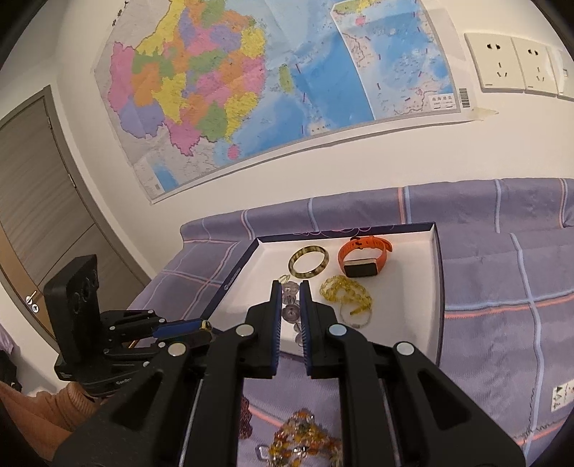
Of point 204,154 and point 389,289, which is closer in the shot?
point 389,289

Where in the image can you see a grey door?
(40,186)

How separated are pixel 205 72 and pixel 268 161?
0.740 ft

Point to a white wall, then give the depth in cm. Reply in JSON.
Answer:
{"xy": [322, 162], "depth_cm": 36.1}

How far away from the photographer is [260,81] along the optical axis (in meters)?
0.301

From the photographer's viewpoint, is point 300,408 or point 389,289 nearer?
point 300,408

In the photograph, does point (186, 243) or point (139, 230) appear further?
point (139, 230)

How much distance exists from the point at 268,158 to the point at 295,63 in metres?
0.188

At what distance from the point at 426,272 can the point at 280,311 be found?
0.213 metres

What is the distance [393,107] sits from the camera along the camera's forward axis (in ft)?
0.824

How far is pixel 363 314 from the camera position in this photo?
0.225 m

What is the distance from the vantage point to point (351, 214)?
0.370 metres

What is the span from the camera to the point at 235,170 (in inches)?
17.91

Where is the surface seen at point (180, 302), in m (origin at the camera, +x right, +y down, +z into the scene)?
(-0.218, 0.142, 0.388)

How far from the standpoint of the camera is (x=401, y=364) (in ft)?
0.188

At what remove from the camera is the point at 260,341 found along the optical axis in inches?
3.04

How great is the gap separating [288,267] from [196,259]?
28.3cm

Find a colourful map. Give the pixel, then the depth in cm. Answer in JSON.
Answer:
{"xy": [251, 82], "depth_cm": 30.7}

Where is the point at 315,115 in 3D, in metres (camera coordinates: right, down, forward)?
(0.042, -0.182, 0.309)

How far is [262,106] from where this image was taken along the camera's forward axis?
33.3cm
